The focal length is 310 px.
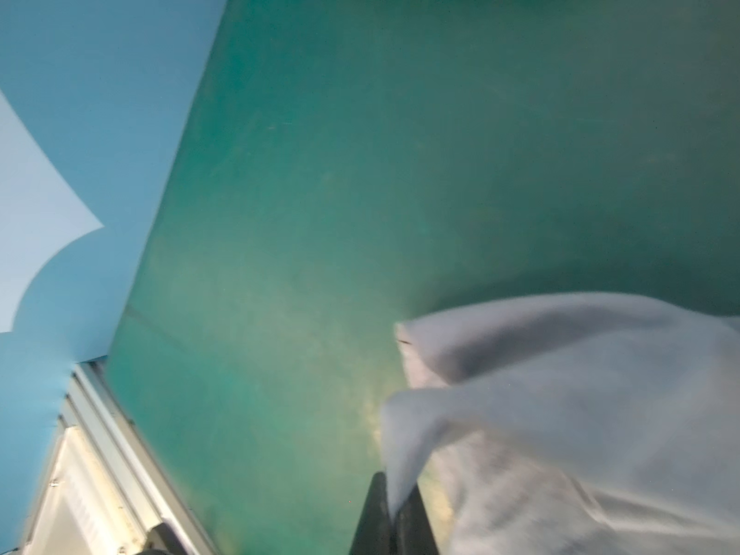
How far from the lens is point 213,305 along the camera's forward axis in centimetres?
27.4

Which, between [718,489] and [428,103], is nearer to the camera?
[718,489]

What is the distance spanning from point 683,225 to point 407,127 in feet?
0.479

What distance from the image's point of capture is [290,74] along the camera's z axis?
0.249 m

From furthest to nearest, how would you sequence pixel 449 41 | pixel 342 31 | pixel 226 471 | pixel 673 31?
pixel 226 471 → pixel 342 31 → pixel 449 41 → pixel 673 31

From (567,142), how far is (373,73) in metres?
0.128

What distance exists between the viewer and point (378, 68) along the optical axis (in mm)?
209

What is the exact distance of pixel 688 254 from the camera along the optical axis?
0.123 metres

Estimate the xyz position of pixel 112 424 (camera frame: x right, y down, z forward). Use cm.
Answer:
(-27.3, 14.7, 34.2)

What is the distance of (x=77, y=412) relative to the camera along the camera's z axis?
1.254 ft

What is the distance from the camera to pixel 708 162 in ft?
0.404

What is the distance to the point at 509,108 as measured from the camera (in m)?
0.166

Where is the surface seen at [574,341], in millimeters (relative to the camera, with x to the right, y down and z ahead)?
(92, 27, 132)

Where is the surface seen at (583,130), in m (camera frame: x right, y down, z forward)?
(0.104, -0.066, 0.148)

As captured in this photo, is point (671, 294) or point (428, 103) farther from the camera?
point (428, 103)

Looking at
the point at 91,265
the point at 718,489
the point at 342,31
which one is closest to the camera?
the point at 718,489

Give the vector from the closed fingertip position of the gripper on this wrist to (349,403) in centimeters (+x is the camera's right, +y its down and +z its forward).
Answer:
(-1.8, 2.1, 10.8)

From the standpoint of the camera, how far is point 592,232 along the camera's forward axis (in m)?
0.141

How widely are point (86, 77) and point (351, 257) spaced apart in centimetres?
26.9

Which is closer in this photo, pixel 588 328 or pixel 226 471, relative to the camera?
pixel 588 328

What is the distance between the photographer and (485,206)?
0.168 m

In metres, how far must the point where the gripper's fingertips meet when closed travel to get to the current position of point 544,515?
0.096

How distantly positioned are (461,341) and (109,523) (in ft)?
1.376

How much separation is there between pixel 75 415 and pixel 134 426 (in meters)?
0.130

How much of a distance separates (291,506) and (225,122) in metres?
0.292

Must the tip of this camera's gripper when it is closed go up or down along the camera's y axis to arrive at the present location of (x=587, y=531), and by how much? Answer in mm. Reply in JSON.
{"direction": "down", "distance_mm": 48}

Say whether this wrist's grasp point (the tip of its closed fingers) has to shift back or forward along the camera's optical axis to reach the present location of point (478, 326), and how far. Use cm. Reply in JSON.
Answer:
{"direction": "forward", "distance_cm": 6.1}
